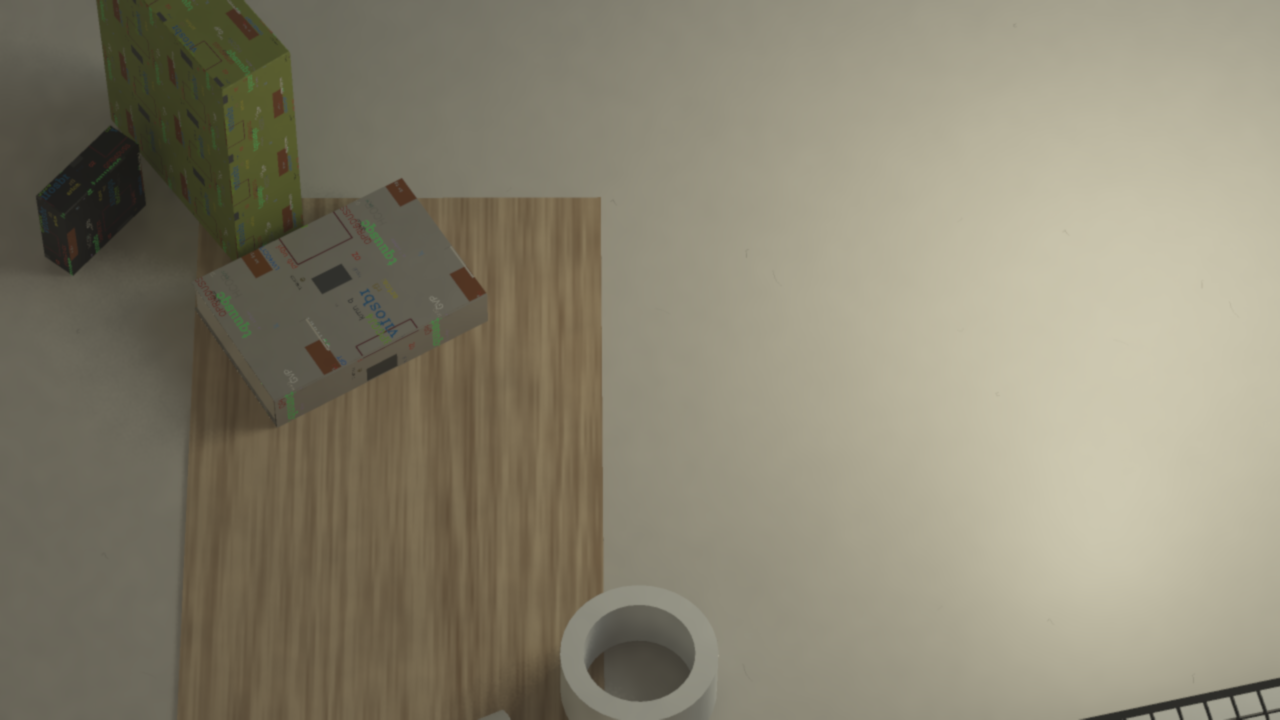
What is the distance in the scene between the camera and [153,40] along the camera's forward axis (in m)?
3.711

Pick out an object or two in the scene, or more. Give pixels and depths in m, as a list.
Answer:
- box (208,111): 3.691 m

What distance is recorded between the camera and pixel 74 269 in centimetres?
381.5

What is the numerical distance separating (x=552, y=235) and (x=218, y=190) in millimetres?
249

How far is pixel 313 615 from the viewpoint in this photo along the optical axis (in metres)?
3.662

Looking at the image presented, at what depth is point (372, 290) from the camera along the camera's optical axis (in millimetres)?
3771

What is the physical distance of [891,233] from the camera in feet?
12.618

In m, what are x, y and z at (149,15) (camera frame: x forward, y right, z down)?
(3.689, -0.341, -0.239)

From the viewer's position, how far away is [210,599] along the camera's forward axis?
366.9 centimetres

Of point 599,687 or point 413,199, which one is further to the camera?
point 413,199

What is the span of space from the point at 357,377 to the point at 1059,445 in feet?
1.634

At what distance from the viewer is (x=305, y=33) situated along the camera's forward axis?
155.18 inches

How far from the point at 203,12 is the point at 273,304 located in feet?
0.730

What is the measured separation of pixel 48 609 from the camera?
3665 millimetres

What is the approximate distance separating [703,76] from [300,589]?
526 millimetres

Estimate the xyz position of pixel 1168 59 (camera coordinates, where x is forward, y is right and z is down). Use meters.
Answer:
(3.935, 0.392, -0.223)
